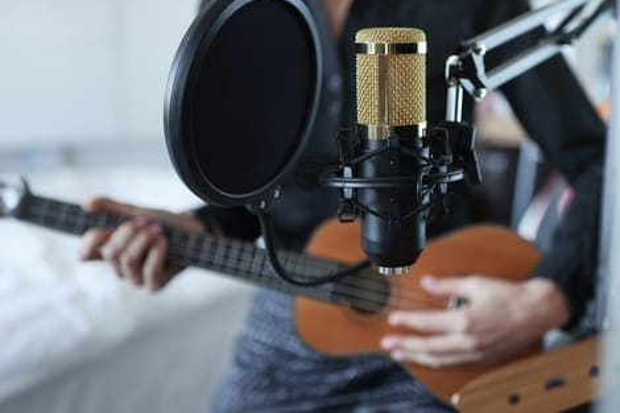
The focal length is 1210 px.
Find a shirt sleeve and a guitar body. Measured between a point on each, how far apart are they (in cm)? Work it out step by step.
Shirt sleeve: at (557, 141), depth ~ 131.7 cm
Guitar body: at (406, 289), depth ~ 129.6 cm
Gap across the image ~ 22.9 cm
Depth gap = 131.7 - 129.6 = 2.1 cm
Total distance = sqrt(gap across the image**2 + depth gap**2) = sqrt(22.9**2 + 2.1**2) = 23.0 cm
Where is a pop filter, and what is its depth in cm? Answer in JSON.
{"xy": [243, 93], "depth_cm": 91.5}
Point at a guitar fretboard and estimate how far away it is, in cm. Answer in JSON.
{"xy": [202, 250], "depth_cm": 121.4}
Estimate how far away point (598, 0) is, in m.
1.138
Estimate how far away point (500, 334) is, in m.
1.208
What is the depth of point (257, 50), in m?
0.907
